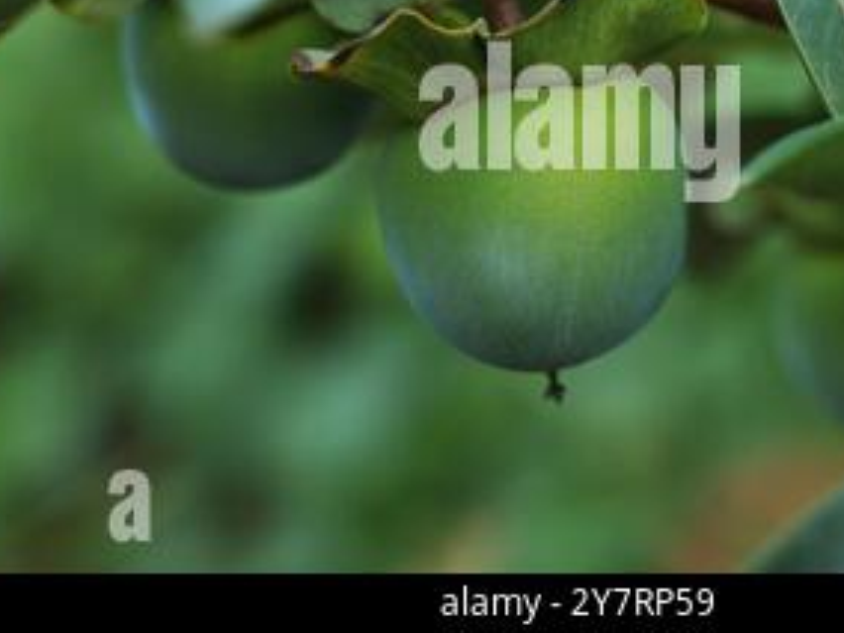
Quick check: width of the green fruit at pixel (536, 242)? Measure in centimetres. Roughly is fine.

4 cm

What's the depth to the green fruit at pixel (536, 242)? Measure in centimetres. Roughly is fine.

44 cm

